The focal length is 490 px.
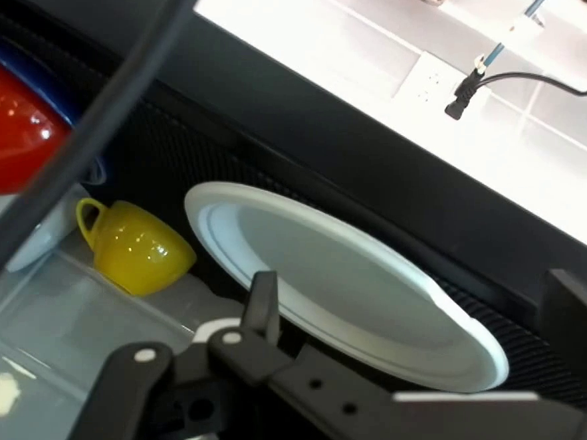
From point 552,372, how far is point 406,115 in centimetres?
49.0

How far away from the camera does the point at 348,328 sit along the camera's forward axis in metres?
0.378

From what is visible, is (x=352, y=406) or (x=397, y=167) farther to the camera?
(x=397, y=167)

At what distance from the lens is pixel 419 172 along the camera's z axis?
242 millimetres

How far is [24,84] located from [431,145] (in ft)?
1.726

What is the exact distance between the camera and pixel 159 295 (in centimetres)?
53.5

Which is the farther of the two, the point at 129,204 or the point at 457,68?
the point at 457,68

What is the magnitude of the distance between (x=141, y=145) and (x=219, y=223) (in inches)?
2.77

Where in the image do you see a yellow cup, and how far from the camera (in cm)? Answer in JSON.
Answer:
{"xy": [143, 252], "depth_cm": 44.4}

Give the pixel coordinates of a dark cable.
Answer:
(50, 172)

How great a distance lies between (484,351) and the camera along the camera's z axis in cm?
24.5

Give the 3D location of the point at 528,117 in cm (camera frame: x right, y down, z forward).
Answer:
(35.2, -15.3, 71.5)

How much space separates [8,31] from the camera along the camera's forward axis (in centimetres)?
27.6

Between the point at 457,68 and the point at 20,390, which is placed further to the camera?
the point at 457,68

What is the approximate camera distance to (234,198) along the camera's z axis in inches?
10.34

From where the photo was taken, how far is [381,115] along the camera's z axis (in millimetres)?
688

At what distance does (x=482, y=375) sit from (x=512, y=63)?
62.3 cm

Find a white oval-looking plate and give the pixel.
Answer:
(342,272)

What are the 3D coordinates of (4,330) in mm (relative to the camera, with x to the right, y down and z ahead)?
(-290, 111, 507)

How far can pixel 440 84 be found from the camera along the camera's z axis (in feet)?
2.345
